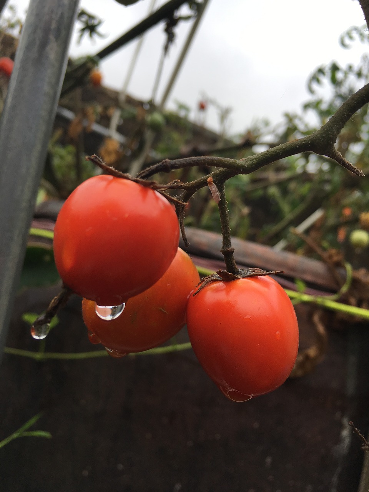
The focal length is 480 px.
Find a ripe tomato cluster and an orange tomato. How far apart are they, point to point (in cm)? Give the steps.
Ripe tomato cluster: pixel (164, 289), depth ≈ 14.0 cm
Orange tomato: pixel (147, 312), depth ≈ 13.8 cm
Offset across the image ≈ 0.8 cm
Depth offset = 14.0 - 13.8 = 0.2 cm
Total distance = sqrt(offset across the image^2 + depth offset^2) = sqrt(0.8^2 + 0.2^2) = 0.8 cm
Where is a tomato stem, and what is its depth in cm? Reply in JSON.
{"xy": [226, 231], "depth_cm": 13.7}
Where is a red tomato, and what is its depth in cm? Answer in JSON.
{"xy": [114, 239], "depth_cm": 11.6}
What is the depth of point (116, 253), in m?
0.12
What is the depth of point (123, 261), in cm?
11.7
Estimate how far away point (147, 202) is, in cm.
11.9
